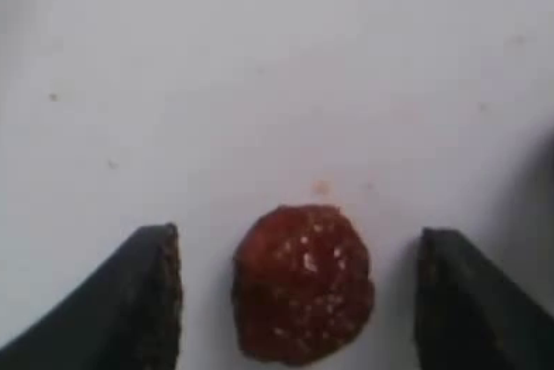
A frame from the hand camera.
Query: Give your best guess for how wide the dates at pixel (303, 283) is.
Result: approx. 0.024 m
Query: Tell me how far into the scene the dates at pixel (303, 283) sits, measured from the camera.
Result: approx. 0.111 m
